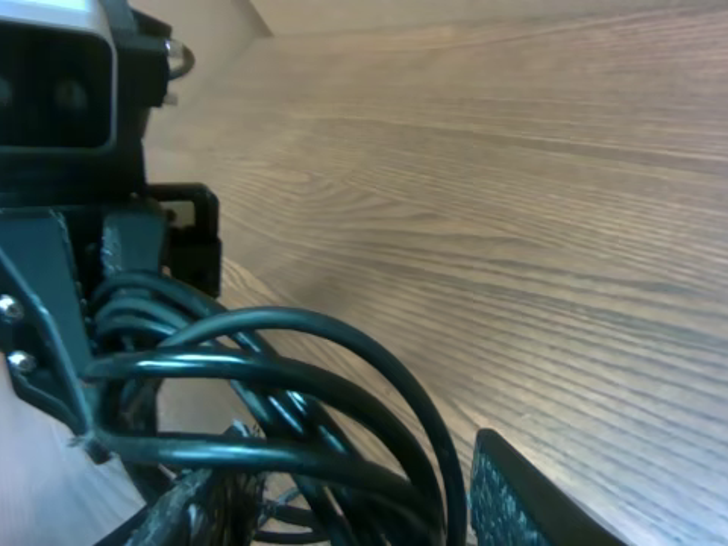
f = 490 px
Say the depth of the spot at (514, 62). Round it. -> 46 centimeters
Say the depth of the spot at (704, 102). Round it. -> 33 centimeters
Say the depth of the spot at (144, 100). Round it. -> 16 centimeters
Say the depth of the spot at (534, 96). Round it. -> 42 centimeters
Say the depth of the spot at (701, 364). Round it. -> 24 centimeters
